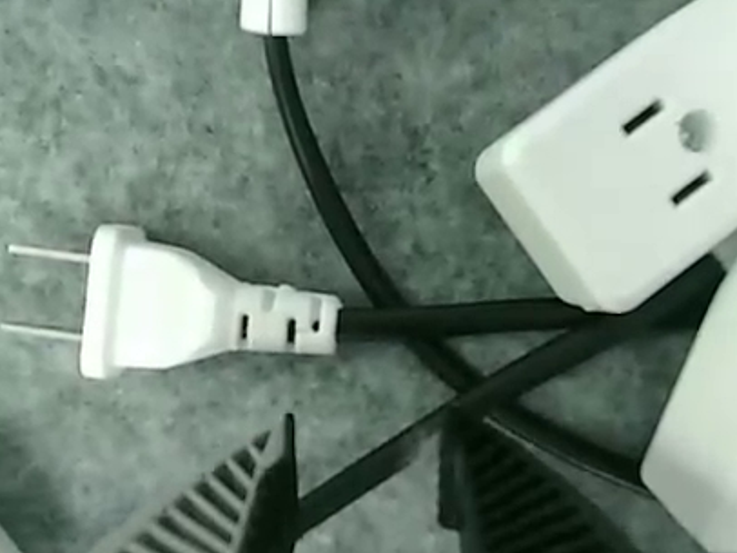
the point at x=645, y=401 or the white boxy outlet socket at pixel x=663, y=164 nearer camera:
the white boxy outlet socket at pixel x=663, y=164
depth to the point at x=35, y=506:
14.3 cm
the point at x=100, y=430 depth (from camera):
14.1 cm
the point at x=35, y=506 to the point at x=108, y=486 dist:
1.3 cm
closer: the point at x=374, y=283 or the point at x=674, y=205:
the point at x=674, y=205
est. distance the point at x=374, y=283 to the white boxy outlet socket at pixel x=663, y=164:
4.8 cm
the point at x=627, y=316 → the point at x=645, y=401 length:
1.8 cm
